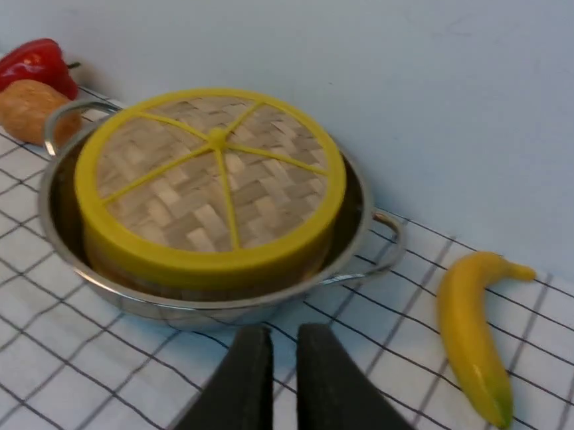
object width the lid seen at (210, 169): 21.4 centimetres
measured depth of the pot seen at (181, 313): 42.9 centimetres
